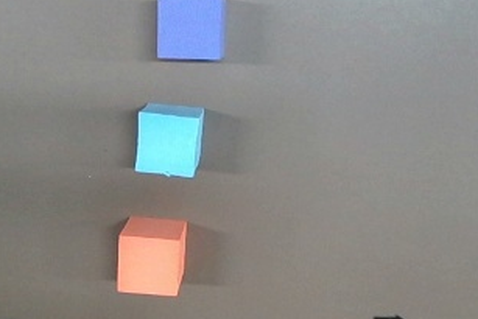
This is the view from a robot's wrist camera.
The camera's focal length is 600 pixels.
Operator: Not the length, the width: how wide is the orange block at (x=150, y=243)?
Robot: Around 0.065 m
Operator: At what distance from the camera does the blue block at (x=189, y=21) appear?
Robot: Around 0.564 m
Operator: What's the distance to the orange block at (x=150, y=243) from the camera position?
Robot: Around 0.601 m
